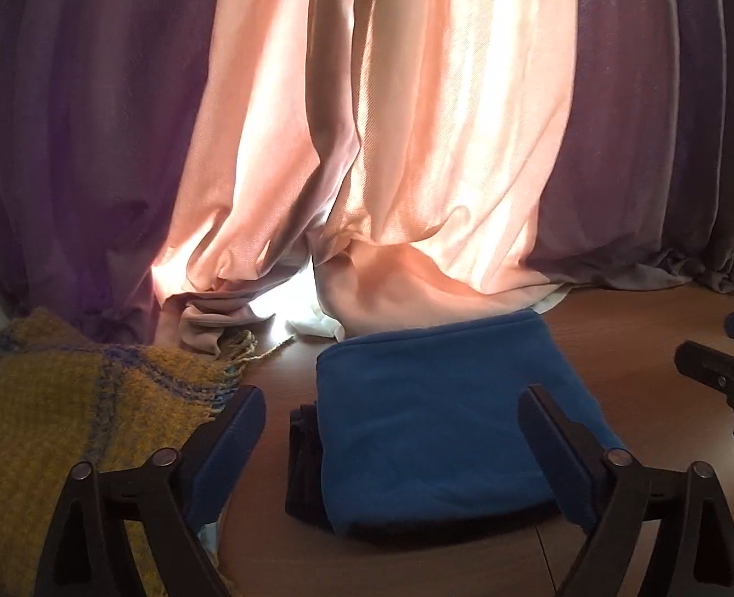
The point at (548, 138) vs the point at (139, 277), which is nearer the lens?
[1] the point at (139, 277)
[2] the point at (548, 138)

2

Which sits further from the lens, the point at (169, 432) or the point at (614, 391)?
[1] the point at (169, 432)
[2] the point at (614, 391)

2

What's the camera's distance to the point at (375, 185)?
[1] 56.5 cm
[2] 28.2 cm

2

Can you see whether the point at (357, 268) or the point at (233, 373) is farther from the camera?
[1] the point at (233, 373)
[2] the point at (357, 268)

2

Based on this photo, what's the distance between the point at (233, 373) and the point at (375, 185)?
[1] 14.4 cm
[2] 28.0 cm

2

